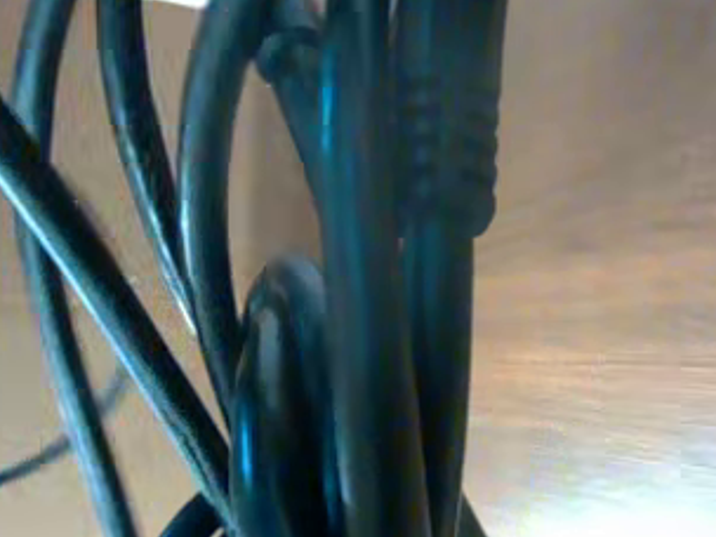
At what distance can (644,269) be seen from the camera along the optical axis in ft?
1.25

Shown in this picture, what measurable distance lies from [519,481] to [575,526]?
54mm

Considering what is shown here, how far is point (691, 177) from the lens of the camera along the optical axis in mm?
357

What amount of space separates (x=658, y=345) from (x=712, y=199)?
0.07m

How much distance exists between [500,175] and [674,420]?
0.668 ft

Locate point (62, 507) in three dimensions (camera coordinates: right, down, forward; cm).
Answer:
(-35.0, 28.3, 92.0)

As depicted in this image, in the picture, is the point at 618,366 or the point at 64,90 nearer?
the point at 618,366

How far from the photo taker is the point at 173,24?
1.03 meters

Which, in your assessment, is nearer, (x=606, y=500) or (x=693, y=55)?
(x=693, y=55)

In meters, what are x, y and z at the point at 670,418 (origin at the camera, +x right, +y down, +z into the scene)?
(0.148, 0.071, 0.361)

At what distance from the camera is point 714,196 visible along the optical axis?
34.3 cm

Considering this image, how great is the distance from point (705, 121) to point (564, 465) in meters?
0.20

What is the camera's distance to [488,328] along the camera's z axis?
503 mm

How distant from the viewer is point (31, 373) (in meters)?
0.91

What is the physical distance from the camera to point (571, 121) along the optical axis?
439 mm

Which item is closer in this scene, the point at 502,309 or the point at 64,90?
the point at 502,309

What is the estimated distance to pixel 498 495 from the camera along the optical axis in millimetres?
484

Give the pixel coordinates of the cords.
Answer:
(356, 295)
